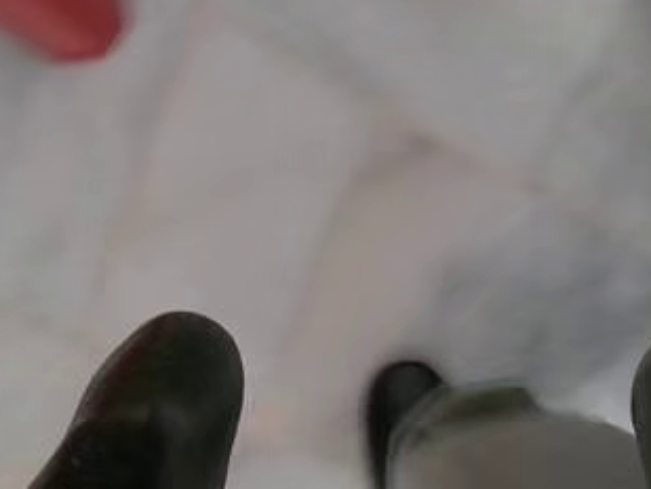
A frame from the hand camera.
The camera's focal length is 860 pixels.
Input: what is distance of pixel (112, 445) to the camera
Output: about 3 inches
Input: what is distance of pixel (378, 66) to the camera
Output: about 25 inches
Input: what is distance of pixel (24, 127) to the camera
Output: about 25 inches
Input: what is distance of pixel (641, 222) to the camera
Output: about 25 inches
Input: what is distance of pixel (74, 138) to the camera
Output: about 25 inches
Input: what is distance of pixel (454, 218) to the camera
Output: about 25 inches
